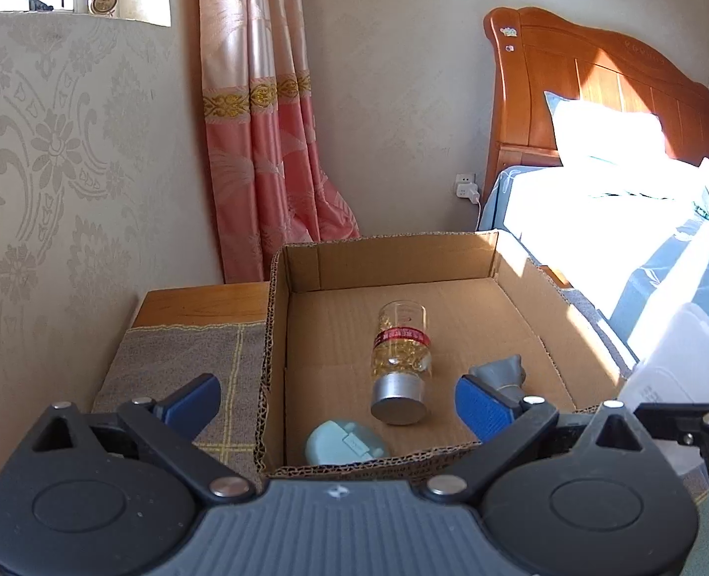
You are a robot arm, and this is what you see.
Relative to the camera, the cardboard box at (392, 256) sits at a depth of 392 millimeters.
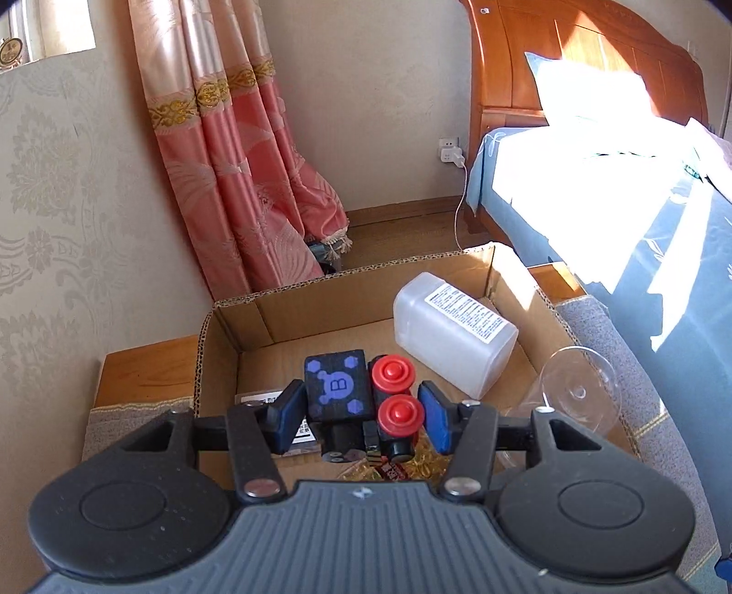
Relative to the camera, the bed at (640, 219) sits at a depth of 598 millimeters.
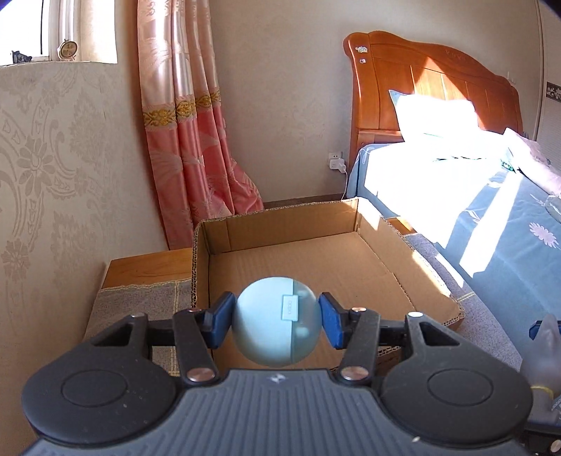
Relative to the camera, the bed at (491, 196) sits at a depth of 766 millimeters.
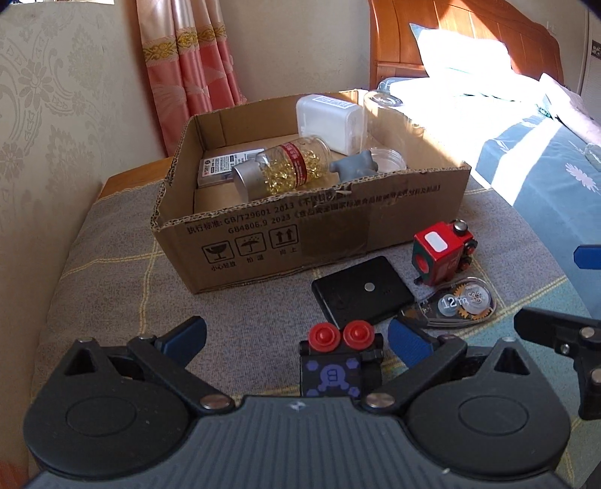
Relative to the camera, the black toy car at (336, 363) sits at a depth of 151 millimeters.
